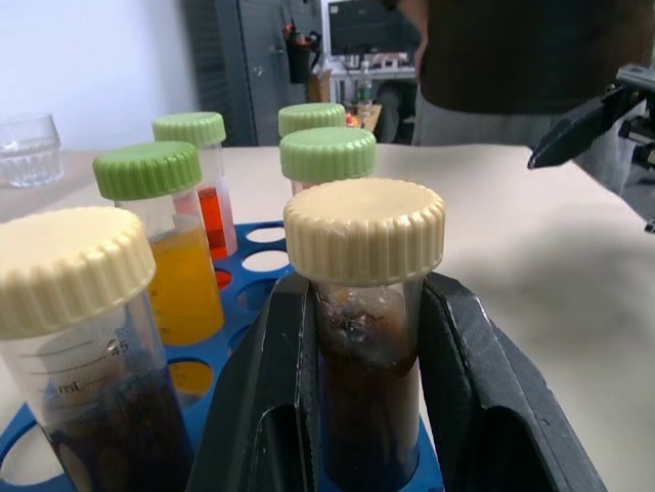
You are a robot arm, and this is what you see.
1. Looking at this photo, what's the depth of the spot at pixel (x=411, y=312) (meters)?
Approximately 0.081 m.
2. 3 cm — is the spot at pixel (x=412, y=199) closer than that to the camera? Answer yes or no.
No.
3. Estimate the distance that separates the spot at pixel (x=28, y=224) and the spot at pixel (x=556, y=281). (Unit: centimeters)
Approximately 28.7 cm.
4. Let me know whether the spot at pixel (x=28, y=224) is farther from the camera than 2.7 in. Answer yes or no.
Yes.
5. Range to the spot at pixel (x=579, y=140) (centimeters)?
Approximately 23.0 cm.
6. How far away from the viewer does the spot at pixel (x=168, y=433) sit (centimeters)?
Approximately 10.5 cm.
